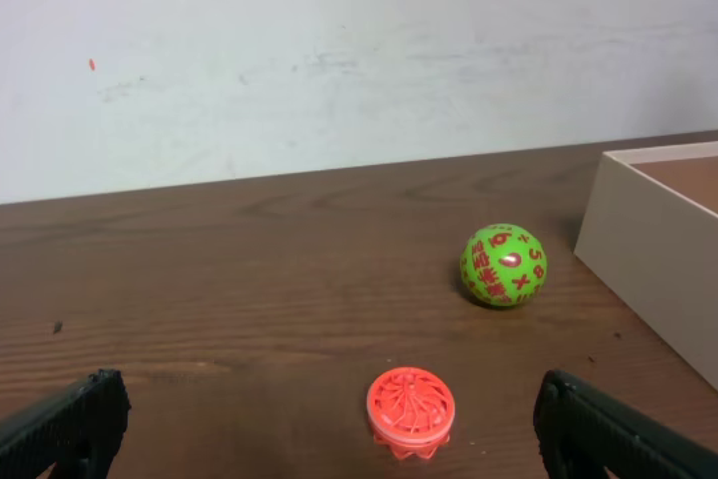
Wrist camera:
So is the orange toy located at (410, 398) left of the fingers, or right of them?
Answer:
The orange toy located at (410, 398)? right.
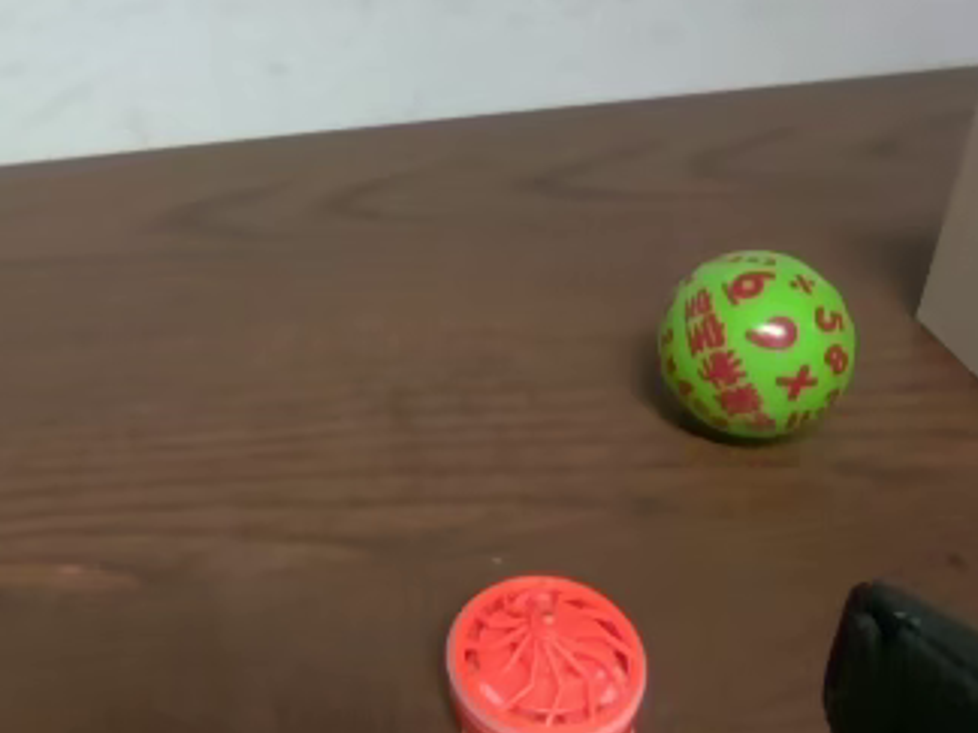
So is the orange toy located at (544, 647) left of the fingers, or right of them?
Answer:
The orange toy located at (544, 647)? right.
